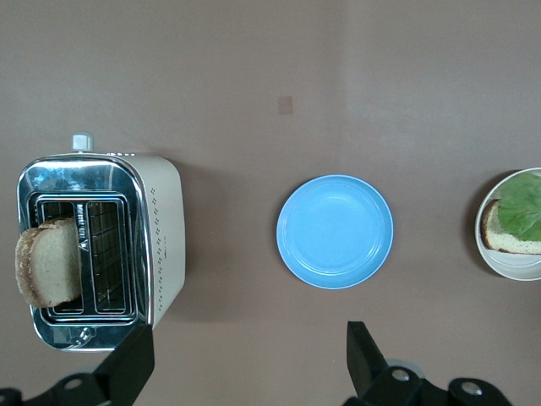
If a pan meant to centre the toaster near (122, 198) went the right way but far too far, which edge of the view would the toaster near (122, 198) drift toward, left or right?
Answer: right
Which sideways error, right or left from the camera's view, does the gripper have when the top bread slice near (47, 261) is the reference?
Answer: right
With y measured upward from the image's bottom edge, which of the toaster near (122, 198) or the top bread slice near (47, 261) comes first when sorting by y ascending?
Answer: the top bread slice
Suppose two copies of the toaster near (122, 198) slid sideways at the same speed in opposite directions. Which way, left or right, is the one that exits the photo last going?
Answer: right
